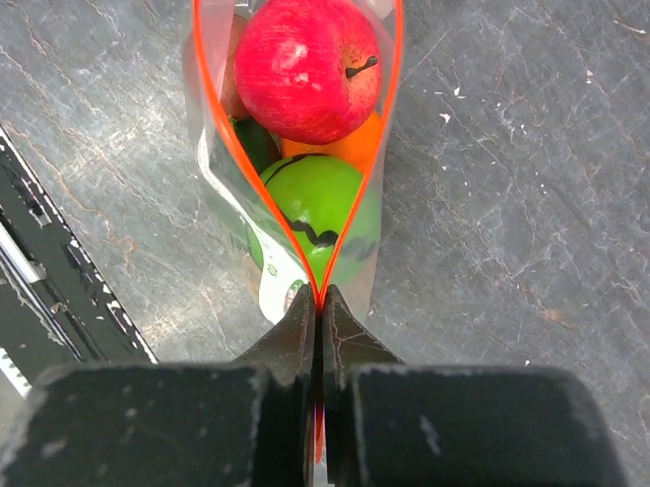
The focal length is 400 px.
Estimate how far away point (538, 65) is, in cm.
36.3
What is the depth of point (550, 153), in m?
0.38
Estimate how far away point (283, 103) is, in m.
0.20
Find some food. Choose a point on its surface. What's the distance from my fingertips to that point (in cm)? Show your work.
Where the fingertips would meet: at (319, 289), depth ≈ 14.9 cm
Food: at (308, 61), depth ≈ 18.7 cm
Ahead = object depth - fingertip depth = 18.7 - 14.9 = 3.8 cm
Right of the fingertips ≈ -0.6 cm
Down from the fingertips ≈ -10.4 cm
Straight-line distance = √(ahead² + right² + down²) = √(3.8² + (-0.6)² + (-10.4)²) = 11.1 cm
